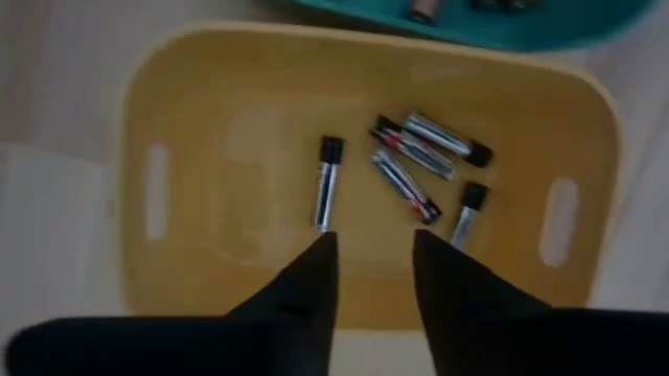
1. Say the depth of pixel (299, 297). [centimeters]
6.7 cm.
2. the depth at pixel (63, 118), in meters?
0.153 m.
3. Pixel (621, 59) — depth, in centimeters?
16.2 cm.
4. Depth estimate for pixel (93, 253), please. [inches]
6.4 in.
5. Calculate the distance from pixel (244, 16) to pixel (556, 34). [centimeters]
13.2 cm.
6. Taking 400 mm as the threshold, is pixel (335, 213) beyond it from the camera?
No.
